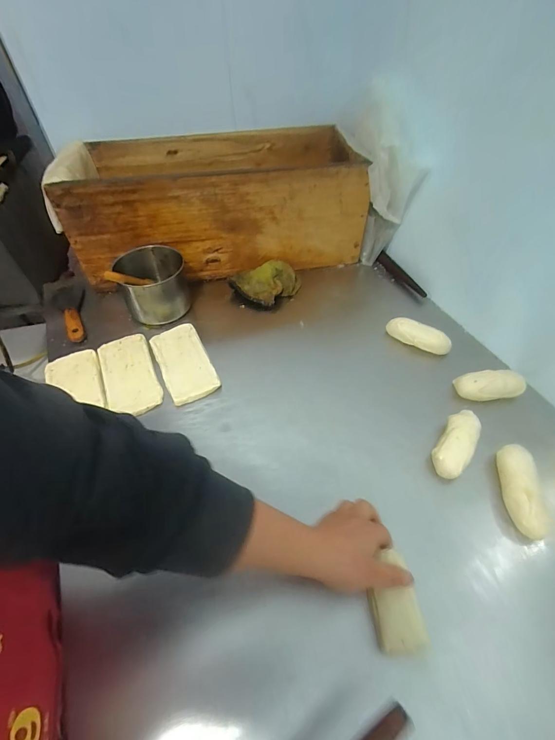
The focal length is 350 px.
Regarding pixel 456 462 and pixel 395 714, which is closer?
pixel 395 714

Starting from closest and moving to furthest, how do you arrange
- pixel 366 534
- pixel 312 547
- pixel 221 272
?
pixel 312 547
pixel 366 534
pixel 221 272

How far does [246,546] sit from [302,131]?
0.882 m

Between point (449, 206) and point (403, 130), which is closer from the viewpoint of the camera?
point (403, 130)

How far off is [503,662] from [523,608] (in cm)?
6.6

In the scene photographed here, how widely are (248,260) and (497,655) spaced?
2.569ft

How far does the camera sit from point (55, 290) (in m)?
0.831

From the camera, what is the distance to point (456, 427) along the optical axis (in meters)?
0.532

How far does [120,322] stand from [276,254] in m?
0.397

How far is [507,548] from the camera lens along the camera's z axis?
464 millimetres

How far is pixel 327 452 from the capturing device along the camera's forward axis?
55.9 cm

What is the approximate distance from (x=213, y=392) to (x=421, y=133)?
0.608 meters

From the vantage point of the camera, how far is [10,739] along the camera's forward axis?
26.7 centimetres

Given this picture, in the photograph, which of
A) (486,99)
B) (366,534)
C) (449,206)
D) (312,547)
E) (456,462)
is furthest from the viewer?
(449,206)

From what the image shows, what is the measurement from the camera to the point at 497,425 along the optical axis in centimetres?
57.5

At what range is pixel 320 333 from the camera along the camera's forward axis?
0.747 metres

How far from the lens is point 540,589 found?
1.423ft

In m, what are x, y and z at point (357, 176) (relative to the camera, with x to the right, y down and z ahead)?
(0.167, -0.402, 0.727)

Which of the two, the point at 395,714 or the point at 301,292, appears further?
the point at 301,292

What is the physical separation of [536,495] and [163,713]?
54.7 cm

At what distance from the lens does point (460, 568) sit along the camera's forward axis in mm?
451

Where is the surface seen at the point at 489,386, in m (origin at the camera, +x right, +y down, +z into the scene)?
(0.359, 0.028, 0.591)

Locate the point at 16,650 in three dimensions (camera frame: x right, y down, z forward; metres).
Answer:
(-0.227, 0.245, 0.304)
